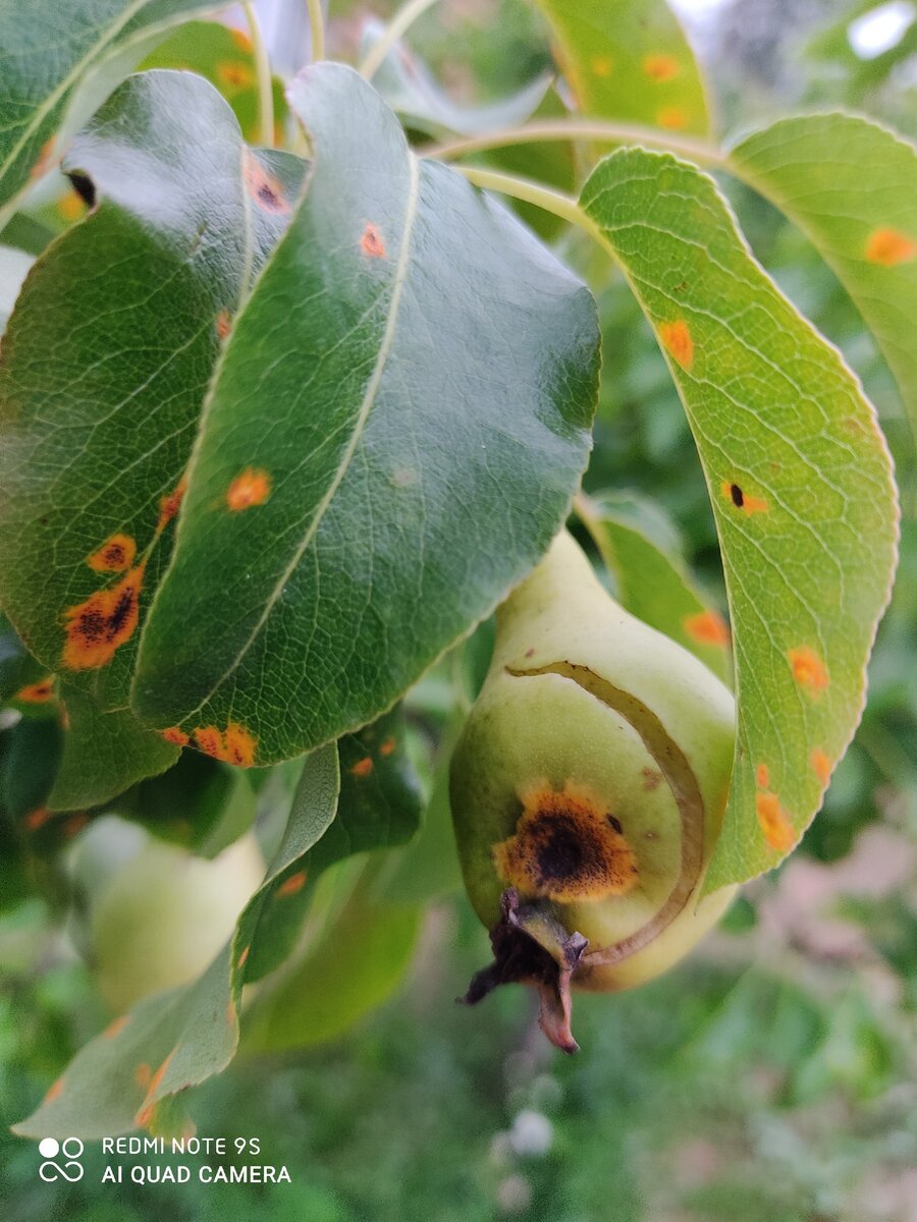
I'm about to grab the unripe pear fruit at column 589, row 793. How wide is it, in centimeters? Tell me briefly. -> The unripe pear fruit at column 589, row 793: about 3.4cm.
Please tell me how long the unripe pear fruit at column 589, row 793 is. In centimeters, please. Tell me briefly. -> Around 6.3cm long.
